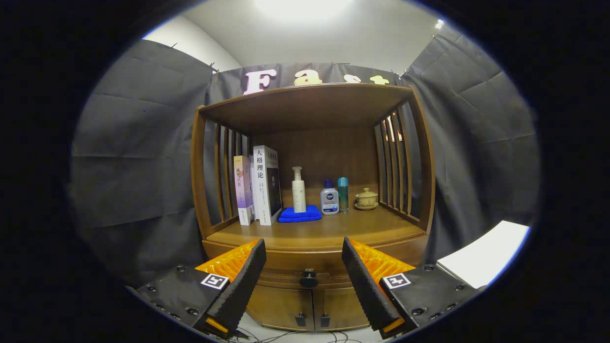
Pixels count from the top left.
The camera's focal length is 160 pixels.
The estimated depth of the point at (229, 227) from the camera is 41.4 centimeters.
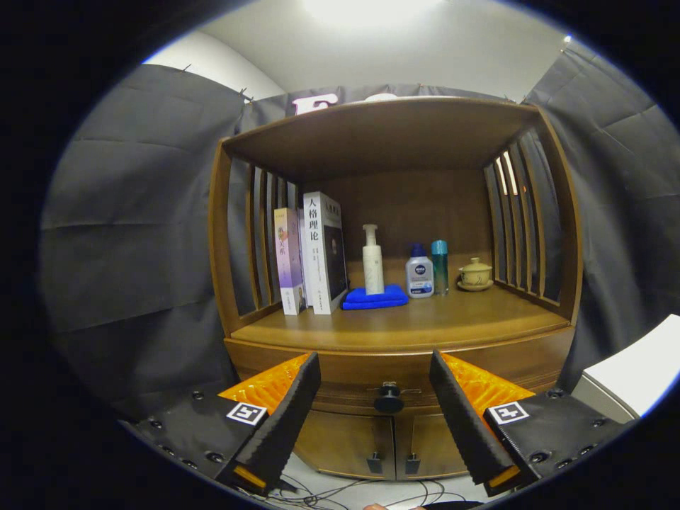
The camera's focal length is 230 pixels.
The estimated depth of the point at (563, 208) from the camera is 20.2 centimeters.
